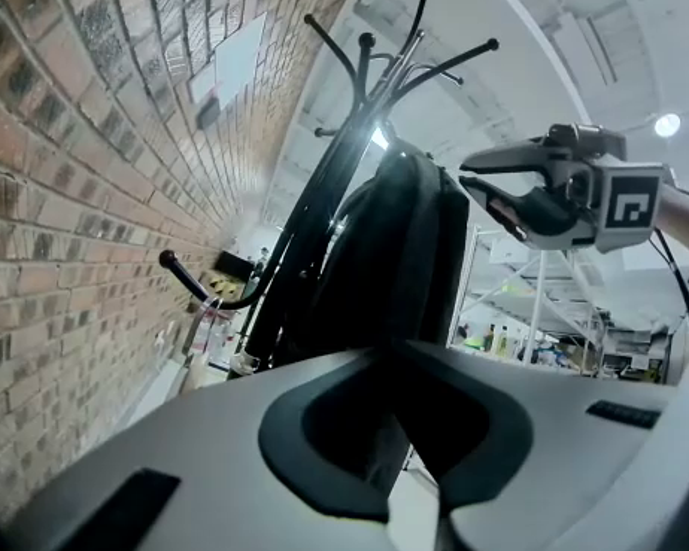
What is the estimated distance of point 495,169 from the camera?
16.7 centimetres

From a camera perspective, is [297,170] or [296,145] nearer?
[296,145]

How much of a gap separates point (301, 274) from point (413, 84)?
33.9 centimetres

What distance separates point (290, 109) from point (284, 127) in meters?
0.30

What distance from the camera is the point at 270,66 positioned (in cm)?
68.2

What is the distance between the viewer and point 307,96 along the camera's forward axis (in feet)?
6.60

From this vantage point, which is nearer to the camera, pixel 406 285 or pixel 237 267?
pixel 406 285

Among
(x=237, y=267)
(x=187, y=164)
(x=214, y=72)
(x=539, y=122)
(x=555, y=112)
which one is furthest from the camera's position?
(x=237, y=267)

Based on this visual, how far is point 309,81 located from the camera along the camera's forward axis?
1.42 metres

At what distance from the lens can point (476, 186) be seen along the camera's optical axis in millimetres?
188

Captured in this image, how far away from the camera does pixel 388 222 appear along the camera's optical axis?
0.657 feet

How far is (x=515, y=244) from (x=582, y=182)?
5.062 feet

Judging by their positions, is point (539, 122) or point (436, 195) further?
point (539, 122)

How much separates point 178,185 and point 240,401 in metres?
0.88

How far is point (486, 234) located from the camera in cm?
154.5

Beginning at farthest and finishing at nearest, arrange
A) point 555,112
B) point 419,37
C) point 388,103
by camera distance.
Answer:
point 555,112 > point 419,37 > point 388,103

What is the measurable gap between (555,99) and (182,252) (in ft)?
7.71

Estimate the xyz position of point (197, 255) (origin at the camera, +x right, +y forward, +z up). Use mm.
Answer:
(-1014, 1456, 109)

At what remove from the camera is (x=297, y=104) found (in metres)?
1.68

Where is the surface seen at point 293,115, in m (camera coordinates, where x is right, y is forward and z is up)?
(-0.538, 1.795, 1.475)

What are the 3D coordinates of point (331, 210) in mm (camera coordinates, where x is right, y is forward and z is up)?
(-17, 277, 81)

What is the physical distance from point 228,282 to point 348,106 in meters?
2.14

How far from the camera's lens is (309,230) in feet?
0.89
